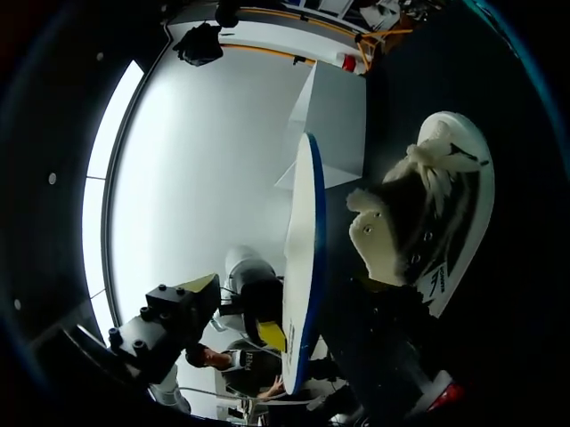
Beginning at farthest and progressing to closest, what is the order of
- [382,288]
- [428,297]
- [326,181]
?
[326,181] → [428,297] → [382,288]

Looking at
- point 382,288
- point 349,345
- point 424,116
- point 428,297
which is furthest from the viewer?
point 349,345

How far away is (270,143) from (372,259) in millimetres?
1545

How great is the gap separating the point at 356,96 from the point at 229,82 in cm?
163.1

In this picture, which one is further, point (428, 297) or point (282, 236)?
point (282, 236)

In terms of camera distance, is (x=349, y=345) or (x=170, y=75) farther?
(x=170, y=75)

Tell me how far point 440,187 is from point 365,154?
0.918ft

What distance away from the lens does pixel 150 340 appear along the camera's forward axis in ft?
0.153

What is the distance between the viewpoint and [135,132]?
1336 millimetres

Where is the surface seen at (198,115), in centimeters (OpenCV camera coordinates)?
(-81.2, -89.7, 143.3)

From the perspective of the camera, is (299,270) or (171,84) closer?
(299,270)

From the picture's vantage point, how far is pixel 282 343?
0.154 m

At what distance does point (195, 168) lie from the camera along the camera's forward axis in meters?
1.471

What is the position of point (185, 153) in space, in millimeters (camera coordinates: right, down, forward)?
(-893, -523, 1446)

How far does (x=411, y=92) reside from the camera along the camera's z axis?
0.215 m

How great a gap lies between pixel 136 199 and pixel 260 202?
1.243 meters

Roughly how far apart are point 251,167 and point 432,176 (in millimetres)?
1535

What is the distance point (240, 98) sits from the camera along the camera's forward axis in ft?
4.849

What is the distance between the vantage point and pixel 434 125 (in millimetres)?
120

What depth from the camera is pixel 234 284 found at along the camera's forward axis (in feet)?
1.009

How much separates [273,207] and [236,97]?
1.101 metres

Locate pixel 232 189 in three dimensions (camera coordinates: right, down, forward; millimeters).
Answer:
(-455, -187, 1535)

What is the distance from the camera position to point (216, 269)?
1.554m
